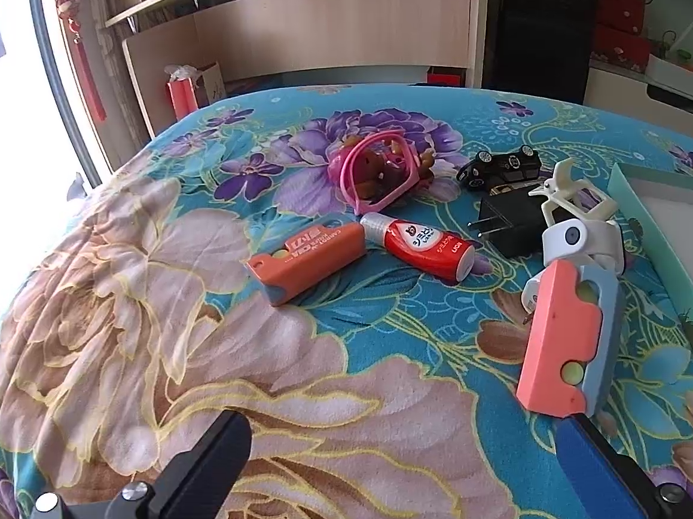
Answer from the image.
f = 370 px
(1) If I drew a straight line from the flowered cloth at (402,513) to the red tube at (435,252), how long would it be?
Solution: 136 mm
(2) How wide does the red tube measure?
Solution: 24 mm
(3) please estimate depth for the flowered cloth
Solution: 131 mm
